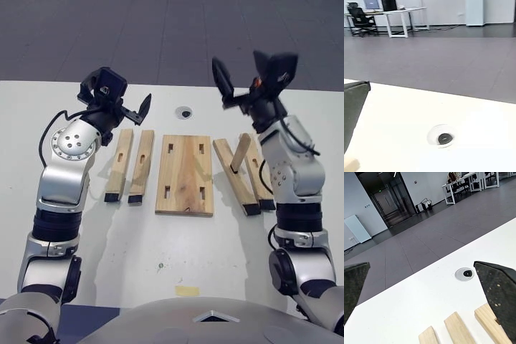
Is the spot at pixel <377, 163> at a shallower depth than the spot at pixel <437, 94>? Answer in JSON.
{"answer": true}

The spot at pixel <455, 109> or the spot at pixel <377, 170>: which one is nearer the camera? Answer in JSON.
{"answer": "spot at pixel <377, 170>"}

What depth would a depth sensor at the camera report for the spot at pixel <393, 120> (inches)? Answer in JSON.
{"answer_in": 14.9}

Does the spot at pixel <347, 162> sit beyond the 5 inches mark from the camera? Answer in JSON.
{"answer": true}

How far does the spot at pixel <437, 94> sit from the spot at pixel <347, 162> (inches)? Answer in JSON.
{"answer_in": 9.1}

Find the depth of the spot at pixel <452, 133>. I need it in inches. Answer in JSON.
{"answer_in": 12.3}

